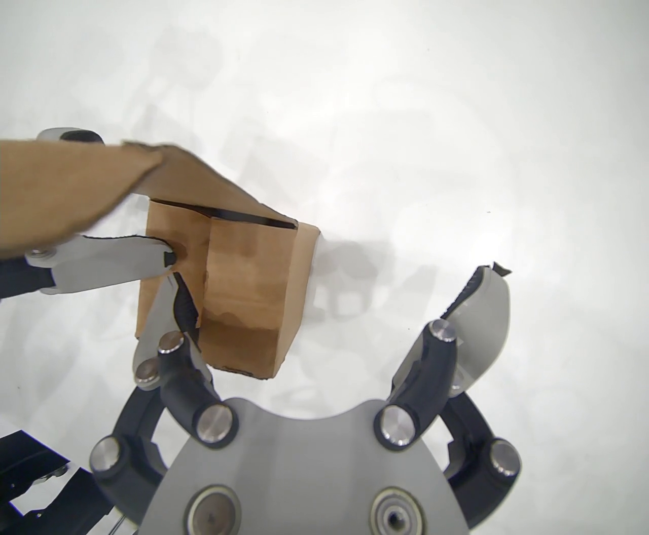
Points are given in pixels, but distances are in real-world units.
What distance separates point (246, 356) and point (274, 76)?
20.7 cm

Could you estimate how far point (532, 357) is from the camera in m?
0.178

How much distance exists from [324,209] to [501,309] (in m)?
0.138

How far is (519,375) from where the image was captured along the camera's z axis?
0.180 m

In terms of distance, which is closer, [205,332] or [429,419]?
[429,419]

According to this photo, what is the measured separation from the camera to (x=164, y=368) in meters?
0.073

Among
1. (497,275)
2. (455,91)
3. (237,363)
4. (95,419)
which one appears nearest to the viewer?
(497,275)

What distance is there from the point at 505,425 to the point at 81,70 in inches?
19.73

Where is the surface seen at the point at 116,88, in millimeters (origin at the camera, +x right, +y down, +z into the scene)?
(-184, -152, 212)

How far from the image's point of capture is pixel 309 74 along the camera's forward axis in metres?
0.187

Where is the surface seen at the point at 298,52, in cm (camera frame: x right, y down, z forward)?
(-1.4, -15.8, 18.7)

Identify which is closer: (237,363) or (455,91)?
(237,363)

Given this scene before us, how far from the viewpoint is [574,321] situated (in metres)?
0.171

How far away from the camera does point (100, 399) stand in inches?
9.46

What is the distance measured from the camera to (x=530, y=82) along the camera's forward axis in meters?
0.164

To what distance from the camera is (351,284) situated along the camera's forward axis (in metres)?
0.194

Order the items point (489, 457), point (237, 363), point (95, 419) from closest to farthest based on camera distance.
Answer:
point (489, 457) → point (237, 363) → point (95, 419)

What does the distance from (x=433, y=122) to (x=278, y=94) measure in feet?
0.402

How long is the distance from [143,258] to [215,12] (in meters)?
0.216

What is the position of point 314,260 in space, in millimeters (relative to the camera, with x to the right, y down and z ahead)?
(-2, 5, 196)

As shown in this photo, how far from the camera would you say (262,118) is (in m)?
0.196

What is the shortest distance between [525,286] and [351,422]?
191mm
